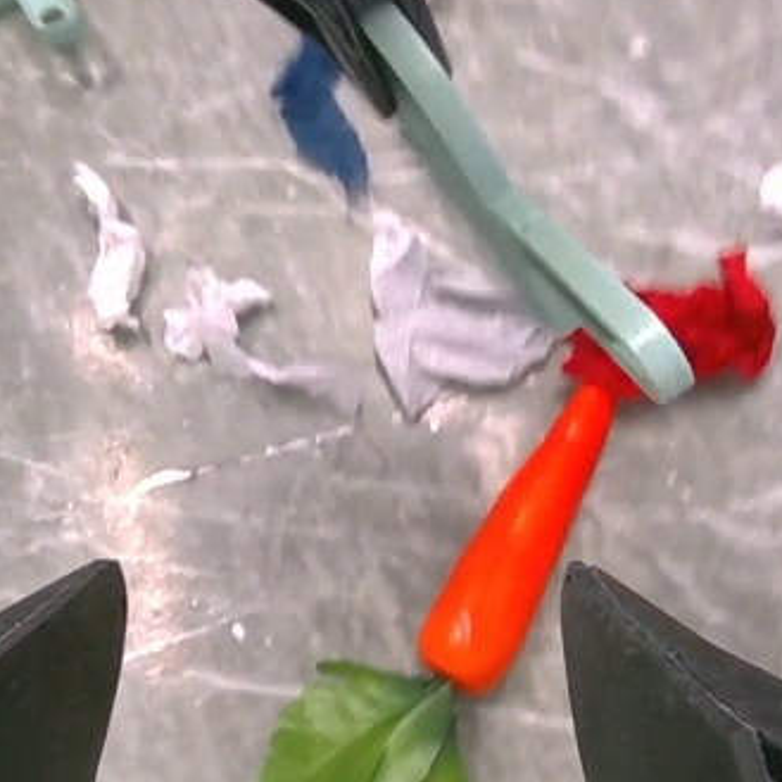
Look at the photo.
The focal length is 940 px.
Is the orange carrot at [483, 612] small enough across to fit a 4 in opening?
Yes.
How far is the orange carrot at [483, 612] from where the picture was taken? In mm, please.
415 mm.
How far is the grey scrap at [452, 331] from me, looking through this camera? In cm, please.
47.7 cm.
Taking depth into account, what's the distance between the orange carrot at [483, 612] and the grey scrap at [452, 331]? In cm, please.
14.8 cm.
